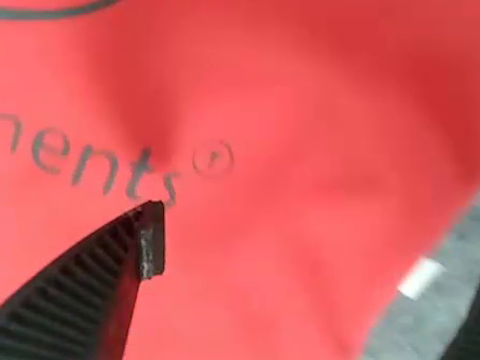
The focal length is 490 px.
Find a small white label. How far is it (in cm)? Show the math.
Position in the image: (421, 279)
Edges: (404, 295), (434, 261)
Span in pixels = sqrt((434 - 404)^2 + (295 - 261)^2) = 45 px
Physical span: about 1.9 cm
Depth = focal length * physical span / span in pixels = 490 * 1.9 / 45 = 20.7 cm
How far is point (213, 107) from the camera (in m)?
0.17
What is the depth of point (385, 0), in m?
0.15
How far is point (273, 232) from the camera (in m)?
0.19
